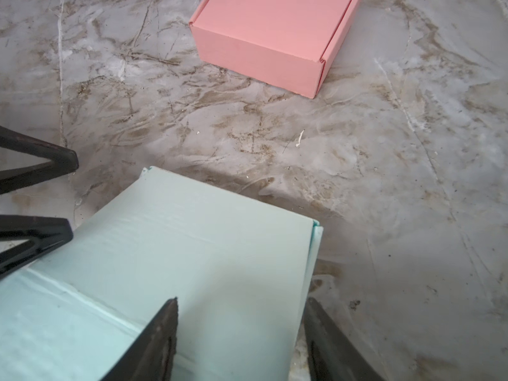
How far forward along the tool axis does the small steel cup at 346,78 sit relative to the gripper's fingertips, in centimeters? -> No small steel cup in view, so I can't say.
